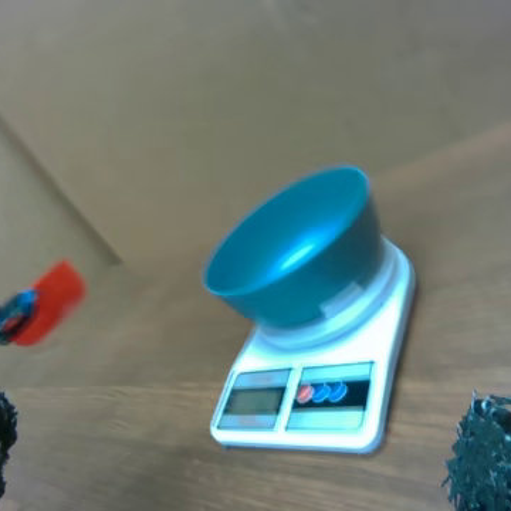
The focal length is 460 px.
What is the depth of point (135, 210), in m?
0.97
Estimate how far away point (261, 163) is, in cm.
74.2
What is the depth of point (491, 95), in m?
0.53
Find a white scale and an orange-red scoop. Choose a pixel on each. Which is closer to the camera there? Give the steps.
White scale: at (311, 376), depth ≈ 35.9 cm
Orange-red scoop: at (60, 286), depth ≈ 29.9 cm
Comparison: 29.9 < 35.9
Answer: orange-red scoop
